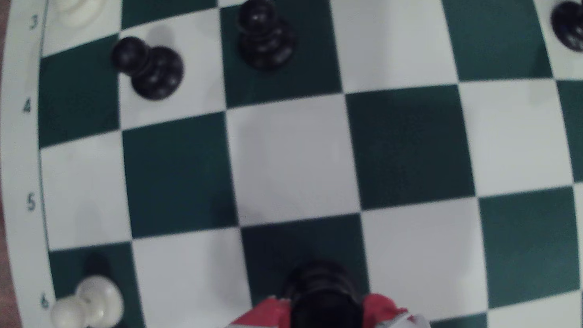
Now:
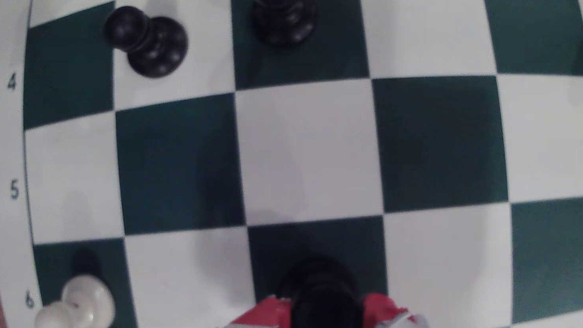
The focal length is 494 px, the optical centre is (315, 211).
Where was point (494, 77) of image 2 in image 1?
[456, 86]
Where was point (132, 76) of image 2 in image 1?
[136, 99]
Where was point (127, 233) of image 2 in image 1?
[134, 237]
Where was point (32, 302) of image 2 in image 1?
[47, 303]
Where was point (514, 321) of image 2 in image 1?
[491, 307]
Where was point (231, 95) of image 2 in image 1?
[223, 114]
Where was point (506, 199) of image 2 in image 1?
[473, 194]
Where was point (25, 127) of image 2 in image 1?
[40, 147]
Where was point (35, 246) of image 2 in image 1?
[50, 253]
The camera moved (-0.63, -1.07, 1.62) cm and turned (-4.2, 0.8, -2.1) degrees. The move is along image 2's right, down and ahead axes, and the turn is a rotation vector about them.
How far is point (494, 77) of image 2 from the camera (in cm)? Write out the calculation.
Same point in image 1: (456, 86)
Lens distortion: too large to triangulate
Depth ≈ 12.5 cm
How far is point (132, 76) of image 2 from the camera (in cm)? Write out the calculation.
Same point in image 1: (136, 99)
Lens distortion: too large to triangulate
Depth ≈ 12.7 cm
